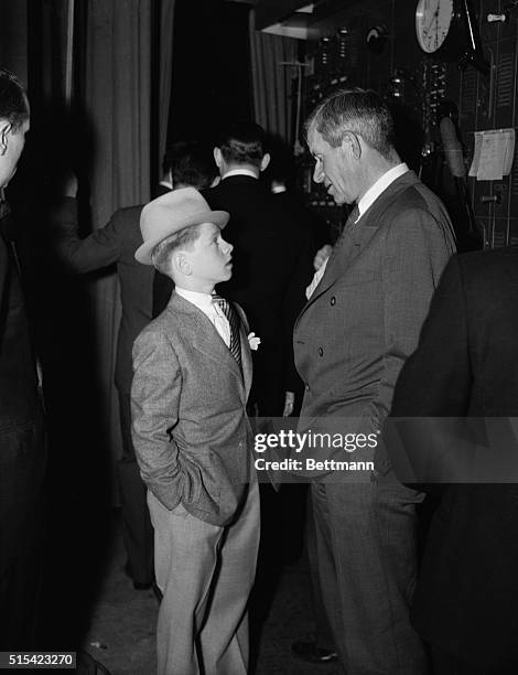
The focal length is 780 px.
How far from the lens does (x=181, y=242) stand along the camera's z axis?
7.16ft

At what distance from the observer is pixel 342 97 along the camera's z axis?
2.20m

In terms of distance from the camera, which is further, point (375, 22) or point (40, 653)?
point (375, 22)

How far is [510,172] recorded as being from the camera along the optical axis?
9.41ft

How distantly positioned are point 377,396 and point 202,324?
0.52m

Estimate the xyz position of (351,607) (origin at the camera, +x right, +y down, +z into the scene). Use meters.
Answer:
(0.26, 0.75, 2.17)

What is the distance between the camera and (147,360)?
2.07 metres

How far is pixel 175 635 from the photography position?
7.09 feet

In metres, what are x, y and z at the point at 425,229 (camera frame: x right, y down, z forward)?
(0.43, -0.28, 2.02)

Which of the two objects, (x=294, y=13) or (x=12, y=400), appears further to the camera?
(x=294, y=13)

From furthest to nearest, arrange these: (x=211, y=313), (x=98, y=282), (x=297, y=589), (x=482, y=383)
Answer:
(x=98, y=282) → (x=297, y=589) → (x=211, y=313) → (x=482, y=383)

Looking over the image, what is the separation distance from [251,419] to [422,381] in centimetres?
107

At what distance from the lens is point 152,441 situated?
6.70 ft

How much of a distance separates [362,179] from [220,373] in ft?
2.23

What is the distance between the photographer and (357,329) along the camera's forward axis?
2111mm

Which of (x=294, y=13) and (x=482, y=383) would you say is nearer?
(x=482, y=383)

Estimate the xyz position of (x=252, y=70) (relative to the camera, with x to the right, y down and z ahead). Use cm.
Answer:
(-4, -166, 483)

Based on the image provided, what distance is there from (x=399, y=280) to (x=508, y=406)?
0.71 m

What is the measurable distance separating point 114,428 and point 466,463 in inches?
124

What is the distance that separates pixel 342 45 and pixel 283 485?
2.41 metres

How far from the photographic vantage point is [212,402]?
7.06ft

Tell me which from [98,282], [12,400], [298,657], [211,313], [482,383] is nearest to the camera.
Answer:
[482,383]

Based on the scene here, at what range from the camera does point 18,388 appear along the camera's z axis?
6.13ft
